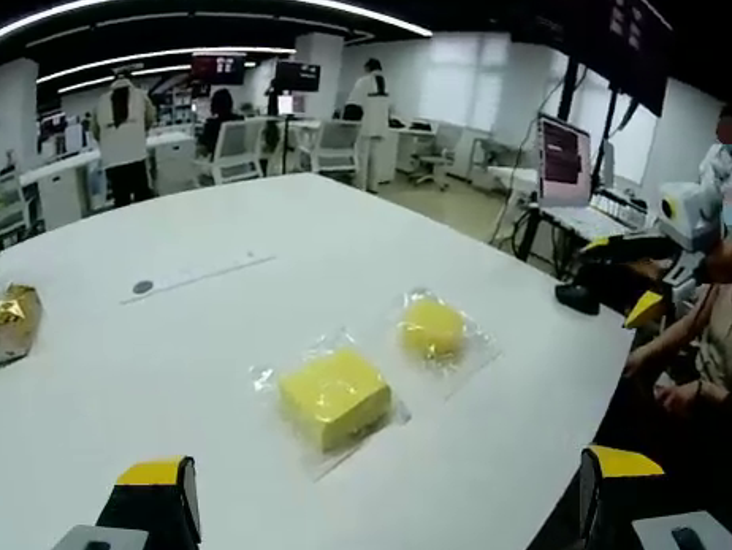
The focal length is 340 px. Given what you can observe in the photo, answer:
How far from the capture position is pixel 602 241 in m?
0.353

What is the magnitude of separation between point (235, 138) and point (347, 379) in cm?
257.6

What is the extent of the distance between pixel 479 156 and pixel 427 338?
15.932ft

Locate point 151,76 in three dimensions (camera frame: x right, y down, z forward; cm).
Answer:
(-408.3, -379.8, 452.3)

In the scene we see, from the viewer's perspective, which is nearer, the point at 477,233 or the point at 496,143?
the point at 477,233

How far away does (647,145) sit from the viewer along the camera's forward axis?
9.471 ft

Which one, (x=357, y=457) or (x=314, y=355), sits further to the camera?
(x=314, y=355)

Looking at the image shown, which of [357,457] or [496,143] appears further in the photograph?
[496,143]

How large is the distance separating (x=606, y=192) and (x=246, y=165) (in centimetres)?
257.3

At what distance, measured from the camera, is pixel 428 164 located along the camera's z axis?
4.579 metres

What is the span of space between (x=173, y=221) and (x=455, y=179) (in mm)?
5052

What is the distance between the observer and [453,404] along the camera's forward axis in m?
0.337

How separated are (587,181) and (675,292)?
0.778 meters

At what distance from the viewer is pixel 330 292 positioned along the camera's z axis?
516 millimetres

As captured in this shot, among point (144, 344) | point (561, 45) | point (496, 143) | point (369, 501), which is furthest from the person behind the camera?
point (496, 143)

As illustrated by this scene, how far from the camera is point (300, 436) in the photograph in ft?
0.941

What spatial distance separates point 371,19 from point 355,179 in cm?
340.5

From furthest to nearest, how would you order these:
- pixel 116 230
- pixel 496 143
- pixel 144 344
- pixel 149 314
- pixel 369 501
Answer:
pixel 496 143 → pixel 116 230 → pixel 149 314 → pixel 144 344 → pixel 369 501

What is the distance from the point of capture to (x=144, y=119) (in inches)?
76.75

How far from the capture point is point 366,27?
4.864m

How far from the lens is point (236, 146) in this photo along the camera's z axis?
2428mm

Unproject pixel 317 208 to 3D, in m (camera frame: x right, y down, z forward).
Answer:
(-0.128, -0.175, 0.865)

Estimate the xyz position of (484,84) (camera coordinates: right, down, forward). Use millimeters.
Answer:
(1726, -2948, 4307)
